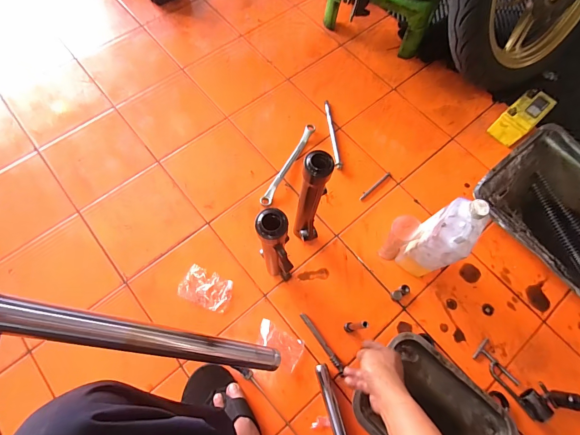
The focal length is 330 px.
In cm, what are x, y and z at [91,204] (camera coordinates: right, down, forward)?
(-44.1, -2.9, 72.1)

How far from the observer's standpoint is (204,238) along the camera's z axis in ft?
2.30

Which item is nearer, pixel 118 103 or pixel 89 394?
pixel 89 394

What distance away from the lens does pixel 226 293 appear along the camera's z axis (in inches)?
26.06

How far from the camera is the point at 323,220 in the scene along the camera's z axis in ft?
2.37

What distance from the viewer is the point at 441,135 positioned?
0.83 metres

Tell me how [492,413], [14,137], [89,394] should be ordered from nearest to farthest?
[89,394], [492,413], [14,137]

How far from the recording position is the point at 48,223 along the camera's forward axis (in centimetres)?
70.6

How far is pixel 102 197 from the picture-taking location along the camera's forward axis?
728 millimetres

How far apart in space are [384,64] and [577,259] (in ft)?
2.15

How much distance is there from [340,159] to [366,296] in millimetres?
318

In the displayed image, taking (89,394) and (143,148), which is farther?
(143,148)

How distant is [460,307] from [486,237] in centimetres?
16.6

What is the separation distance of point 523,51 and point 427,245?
0.65 metres

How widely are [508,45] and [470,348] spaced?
0.74m

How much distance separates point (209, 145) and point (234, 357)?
1.858ft

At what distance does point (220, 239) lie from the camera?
702mm

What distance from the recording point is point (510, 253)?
71.0cm

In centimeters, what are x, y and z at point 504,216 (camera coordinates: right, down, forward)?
(47.8, -0.3, 73.7)

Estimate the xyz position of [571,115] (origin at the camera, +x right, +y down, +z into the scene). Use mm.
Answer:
(789, -286, 924)

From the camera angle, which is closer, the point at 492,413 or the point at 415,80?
the point at 492,413

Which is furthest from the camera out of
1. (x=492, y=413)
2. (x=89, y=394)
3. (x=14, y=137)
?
(x=14, y=137)

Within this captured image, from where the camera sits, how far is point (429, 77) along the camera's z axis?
0.90 meters
